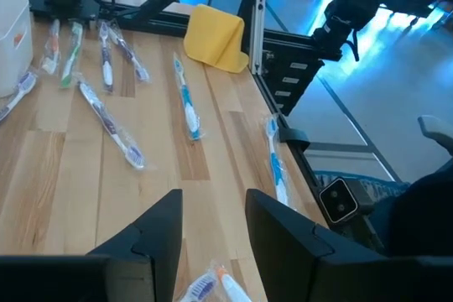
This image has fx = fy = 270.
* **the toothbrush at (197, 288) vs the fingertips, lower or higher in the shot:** Lower
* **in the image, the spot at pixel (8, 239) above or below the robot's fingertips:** Below
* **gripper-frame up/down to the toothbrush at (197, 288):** Down: 143 millimeters
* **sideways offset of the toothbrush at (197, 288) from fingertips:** Left: 7 millimeters
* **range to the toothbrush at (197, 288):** 244 millimeters
